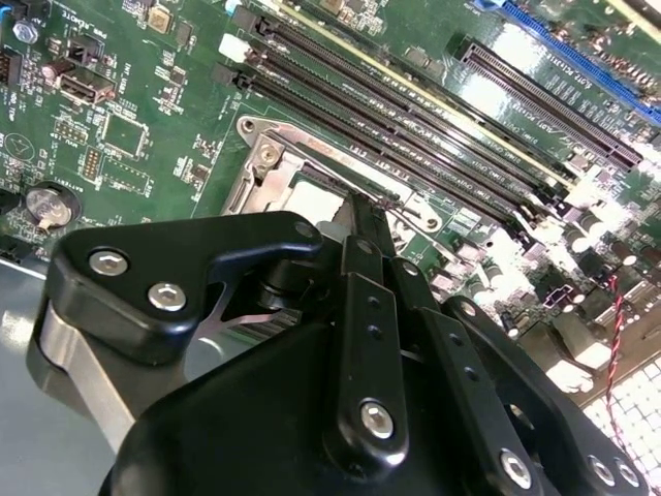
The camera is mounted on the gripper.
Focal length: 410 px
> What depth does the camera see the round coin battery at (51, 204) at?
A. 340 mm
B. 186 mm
B
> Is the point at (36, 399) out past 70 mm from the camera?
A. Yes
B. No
A
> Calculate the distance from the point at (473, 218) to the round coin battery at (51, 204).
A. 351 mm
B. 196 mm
B
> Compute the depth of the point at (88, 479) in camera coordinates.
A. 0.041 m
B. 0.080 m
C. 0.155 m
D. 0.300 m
C
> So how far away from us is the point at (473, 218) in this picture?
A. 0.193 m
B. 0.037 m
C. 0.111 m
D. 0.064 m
A
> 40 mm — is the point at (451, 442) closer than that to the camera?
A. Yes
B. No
B
